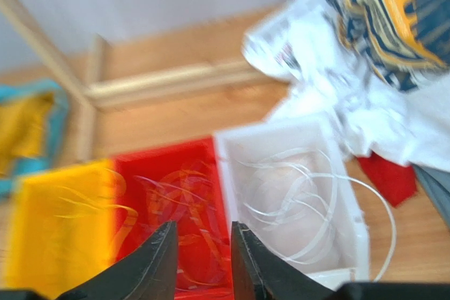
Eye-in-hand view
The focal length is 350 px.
Where is the yellow bin at pixel <61, 252> left-right relative to the gripper fingers, and how far? Reply in plain English.
About 177 mm to the left, I think.
how far r the fingers from the white bin at pixel <257, 185>
Reply in plain English.
I estimate 285 mm.
would 100 mm of forward travel leave the gripper short of the yellow bin at pixel <61, 252>
Yes
